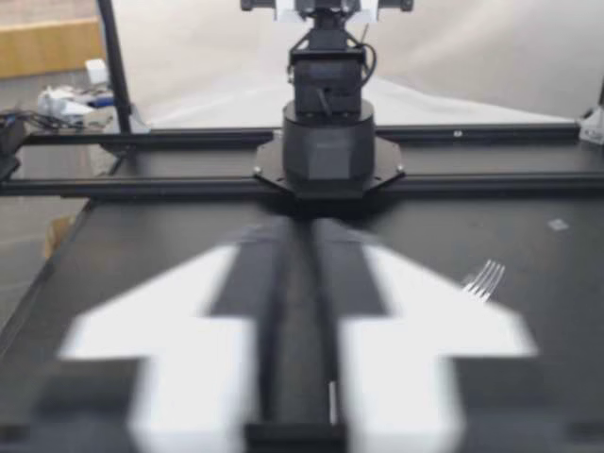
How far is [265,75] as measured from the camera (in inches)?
46.96

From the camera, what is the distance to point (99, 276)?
0.67 metres

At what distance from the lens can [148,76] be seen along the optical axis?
1172 millimetres

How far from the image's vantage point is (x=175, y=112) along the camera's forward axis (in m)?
1.18

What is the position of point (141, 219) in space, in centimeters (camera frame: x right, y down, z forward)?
(-20.7, -2.1, 78.8)

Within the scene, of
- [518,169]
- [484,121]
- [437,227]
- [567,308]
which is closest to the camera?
[567,308]

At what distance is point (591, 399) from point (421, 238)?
0.28m

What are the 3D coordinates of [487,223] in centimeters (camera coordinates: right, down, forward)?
(23.5, -1.5, 74.9)

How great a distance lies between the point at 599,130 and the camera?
979 mm

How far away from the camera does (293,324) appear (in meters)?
0.59

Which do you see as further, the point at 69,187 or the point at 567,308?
the point at 69,187

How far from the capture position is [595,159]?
3.009 feet

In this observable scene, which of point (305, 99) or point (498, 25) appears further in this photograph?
point (498, 25)

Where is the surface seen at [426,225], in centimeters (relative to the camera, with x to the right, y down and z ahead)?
(15.9, -1.3, 75.1)

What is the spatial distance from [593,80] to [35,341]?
107.1 cm

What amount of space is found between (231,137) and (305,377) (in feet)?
1.96

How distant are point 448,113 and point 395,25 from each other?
208mm

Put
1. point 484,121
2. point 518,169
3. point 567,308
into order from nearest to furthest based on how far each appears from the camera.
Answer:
point 567,308, point 518,169, point 484,121

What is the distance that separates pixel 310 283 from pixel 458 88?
73.9 centimetres

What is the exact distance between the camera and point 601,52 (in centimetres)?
111.3

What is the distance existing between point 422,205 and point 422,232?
0.07 m

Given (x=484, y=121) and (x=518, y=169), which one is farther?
(x=484, y=121)

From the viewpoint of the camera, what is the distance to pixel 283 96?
119.3 centimetres
